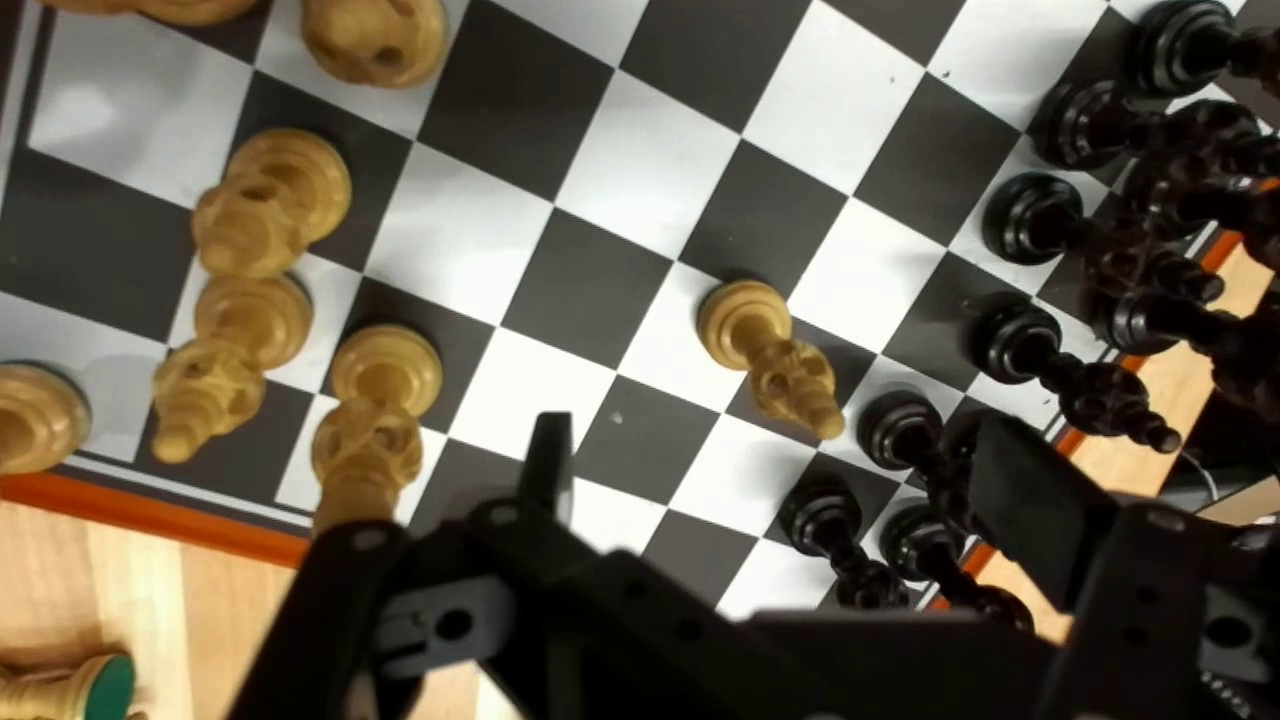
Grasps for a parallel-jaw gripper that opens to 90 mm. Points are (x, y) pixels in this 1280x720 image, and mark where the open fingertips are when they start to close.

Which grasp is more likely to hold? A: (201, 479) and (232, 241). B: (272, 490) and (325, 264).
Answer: A

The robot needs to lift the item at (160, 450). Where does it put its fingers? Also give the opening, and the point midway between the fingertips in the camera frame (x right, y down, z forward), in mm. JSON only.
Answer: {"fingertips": [[129, 396], [312, 346]], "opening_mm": 41, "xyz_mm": [-95, 3, 166]}

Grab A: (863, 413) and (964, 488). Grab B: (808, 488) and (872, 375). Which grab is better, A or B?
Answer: A

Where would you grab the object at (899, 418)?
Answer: [[880, 498], [959, 415]]

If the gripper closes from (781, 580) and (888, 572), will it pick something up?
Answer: No

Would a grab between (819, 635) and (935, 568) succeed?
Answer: No

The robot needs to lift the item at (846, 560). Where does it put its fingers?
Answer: [[792, 568], [887, 514]]

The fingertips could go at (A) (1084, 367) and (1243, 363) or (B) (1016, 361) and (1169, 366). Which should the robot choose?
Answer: B

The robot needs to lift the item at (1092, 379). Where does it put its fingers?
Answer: [[1038, 448], [1136, 328]]

